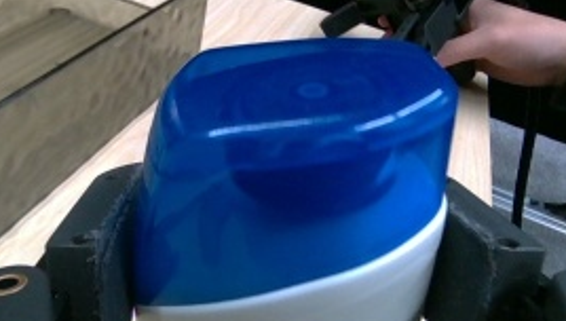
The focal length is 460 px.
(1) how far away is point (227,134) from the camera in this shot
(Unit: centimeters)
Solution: about 6.4 cm
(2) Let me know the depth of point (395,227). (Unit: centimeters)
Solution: about 7.1 cm
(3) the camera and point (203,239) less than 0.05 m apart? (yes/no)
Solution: no
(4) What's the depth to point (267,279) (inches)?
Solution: about 2.7 in
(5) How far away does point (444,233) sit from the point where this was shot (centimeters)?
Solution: about 8.5 cm
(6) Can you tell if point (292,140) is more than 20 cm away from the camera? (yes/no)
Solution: no
